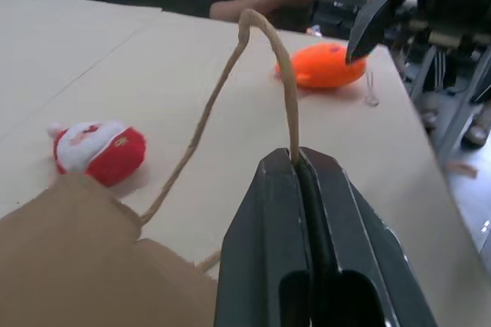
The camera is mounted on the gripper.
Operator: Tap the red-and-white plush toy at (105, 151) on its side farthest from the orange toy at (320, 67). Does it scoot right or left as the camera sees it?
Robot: right
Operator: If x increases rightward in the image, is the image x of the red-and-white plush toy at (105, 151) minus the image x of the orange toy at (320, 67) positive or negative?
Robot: negative
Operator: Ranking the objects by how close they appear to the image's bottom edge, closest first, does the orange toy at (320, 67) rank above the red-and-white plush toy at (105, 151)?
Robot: no
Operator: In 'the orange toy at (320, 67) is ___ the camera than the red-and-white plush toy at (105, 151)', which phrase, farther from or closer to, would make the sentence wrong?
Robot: closer to
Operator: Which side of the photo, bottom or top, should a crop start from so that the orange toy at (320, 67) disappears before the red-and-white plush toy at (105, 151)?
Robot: top
